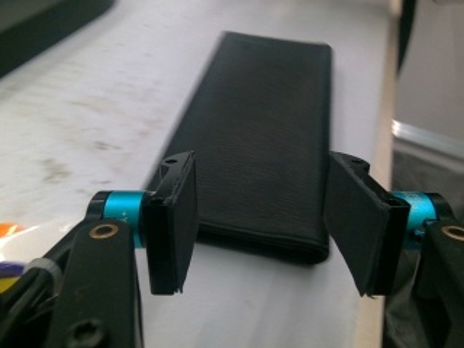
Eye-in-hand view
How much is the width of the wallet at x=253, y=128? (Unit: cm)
Roughly 9.7 cm.
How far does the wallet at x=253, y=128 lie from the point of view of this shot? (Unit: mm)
The depth is 199 mm.
